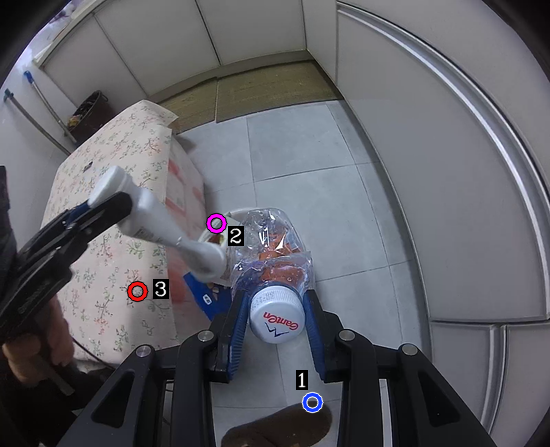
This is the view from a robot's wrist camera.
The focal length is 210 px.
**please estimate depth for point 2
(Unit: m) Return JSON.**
{"answer_m": 0.336}

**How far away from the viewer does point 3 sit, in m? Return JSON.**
{"answer_m": 0.242}

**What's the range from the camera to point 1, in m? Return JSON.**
{"answer_m": 0.374}

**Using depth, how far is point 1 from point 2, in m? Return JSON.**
{"answer_m": 0.434}

